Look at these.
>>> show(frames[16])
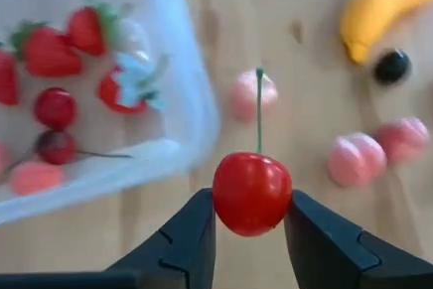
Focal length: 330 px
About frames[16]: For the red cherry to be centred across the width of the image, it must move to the right.
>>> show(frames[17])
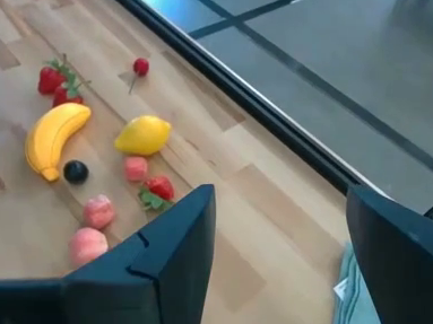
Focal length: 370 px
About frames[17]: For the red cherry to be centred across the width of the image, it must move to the right.
